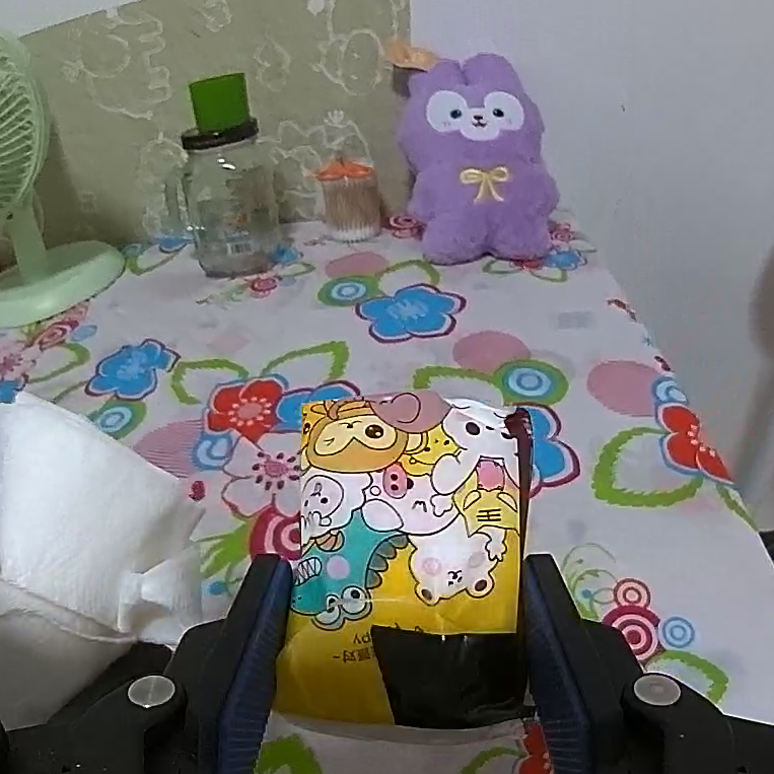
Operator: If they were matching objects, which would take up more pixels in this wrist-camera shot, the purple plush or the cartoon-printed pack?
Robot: the cartoon-printed pack
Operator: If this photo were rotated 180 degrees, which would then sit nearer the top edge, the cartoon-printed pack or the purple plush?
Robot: the cartoon-printed pack
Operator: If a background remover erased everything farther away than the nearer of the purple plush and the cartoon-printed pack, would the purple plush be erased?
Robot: yes
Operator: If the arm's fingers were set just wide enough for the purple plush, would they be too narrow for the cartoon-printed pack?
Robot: no
